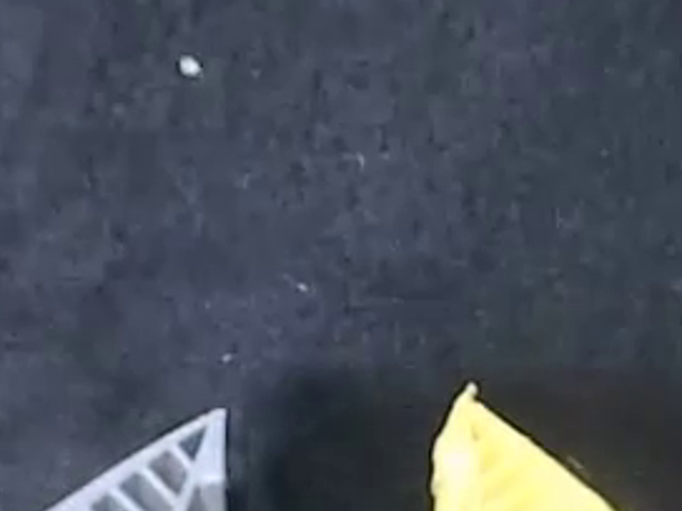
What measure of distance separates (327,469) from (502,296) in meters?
0.03

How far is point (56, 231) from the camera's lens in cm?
13.1

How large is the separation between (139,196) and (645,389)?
0.06 metres

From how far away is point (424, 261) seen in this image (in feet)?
0.42

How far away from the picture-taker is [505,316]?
0.417ft

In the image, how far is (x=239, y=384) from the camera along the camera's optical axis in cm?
13.0

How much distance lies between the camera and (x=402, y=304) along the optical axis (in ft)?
0.42

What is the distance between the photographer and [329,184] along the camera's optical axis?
12.8 cm

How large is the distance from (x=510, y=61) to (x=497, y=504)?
0.05 m

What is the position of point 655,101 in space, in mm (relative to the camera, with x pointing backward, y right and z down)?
(-124, 34, -16)

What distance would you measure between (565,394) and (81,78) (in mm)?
65

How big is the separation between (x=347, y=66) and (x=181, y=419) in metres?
0.04

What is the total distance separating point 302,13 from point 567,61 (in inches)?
1.16

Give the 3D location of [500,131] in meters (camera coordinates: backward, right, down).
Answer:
(-0.126, 0.017, -0.014)

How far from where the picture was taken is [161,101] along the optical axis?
0.13 meters

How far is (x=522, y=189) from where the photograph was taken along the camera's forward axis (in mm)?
126

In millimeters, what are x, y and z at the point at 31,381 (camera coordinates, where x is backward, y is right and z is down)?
(-133, -37, 15)

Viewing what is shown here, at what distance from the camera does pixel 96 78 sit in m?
0.13
